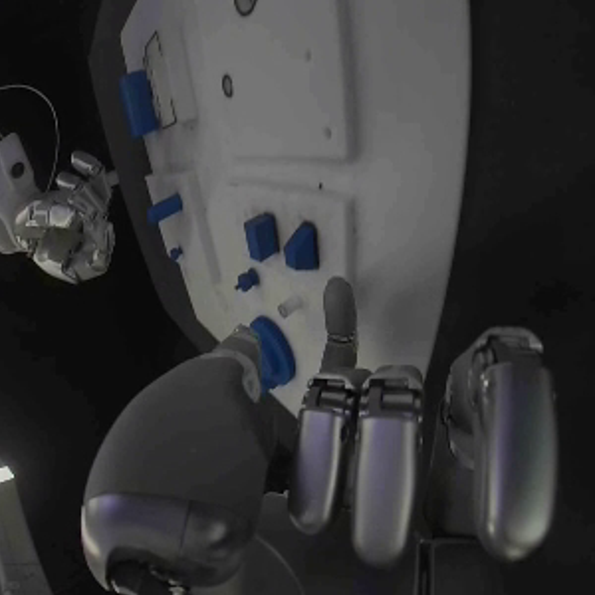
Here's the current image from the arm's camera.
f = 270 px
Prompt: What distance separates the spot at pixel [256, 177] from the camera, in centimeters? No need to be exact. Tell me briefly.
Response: From the viewpoint of this photo, the spot at pixel [256, 177] is 19 cm away.

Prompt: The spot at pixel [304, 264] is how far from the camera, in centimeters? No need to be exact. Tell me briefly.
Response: The spot at pixel [304, 264] sits 16 cm from the camera.

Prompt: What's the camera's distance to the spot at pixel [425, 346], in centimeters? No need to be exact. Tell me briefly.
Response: The spot at pixel [425, 346] is at a depth of 14 cm.

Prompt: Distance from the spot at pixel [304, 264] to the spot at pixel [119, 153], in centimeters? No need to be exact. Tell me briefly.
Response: distance from the spot at pixel [119, 153] to the spot at pixel [304, 264] is roughly 55 cm

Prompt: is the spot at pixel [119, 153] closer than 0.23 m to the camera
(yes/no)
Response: no

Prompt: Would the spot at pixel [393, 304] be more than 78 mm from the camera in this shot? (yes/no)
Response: yes

